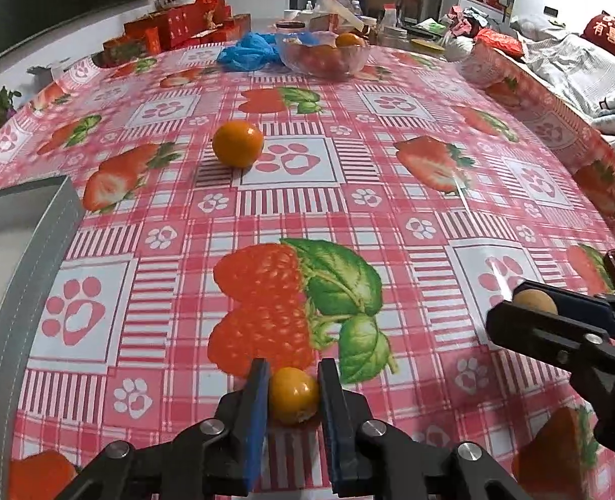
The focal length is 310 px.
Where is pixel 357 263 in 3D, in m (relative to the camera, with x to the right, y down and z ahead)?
(0.026, 0.007, 0.165)

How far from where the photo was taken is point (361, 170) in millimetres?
223

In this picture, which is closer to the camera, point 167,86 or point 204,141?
point 204,141

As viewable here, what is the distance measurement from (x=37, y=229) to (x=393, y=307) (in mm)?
200

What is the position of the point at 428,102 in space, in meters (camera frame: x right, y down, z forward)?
(0.151, -0.188, 0.340)

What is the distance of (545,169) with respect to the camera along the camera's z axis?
0.276 meters

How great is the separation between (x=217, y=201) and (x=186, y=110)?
163 millimetres

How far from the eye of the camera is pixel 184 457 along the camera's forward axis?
2.31 inches

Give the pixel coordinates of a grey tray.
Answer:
(13, 307)

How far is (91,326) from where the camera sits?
0.130 metres

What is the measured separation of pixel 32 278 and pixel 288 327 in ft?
0.471

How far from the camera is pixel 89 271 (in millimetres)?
152

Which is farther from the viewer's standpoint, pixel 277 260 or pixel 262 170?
pixel 262 170

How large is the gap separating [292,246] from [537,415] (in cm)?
16.2

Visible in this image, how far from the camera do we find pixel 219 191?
0.651 ft

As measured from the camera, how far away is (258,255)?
0.165 meters

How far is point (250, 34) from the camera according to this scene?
0.401m

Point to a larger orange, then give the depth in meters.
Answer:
[237,143], 0.197 meters

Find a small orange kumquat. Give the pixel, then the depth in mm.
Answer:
[292, 394], 103 mm

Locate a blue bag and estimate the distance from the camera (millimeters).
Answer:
[248, 51], 371 millimeters

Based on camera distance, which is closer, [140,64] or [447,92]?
[447,92]
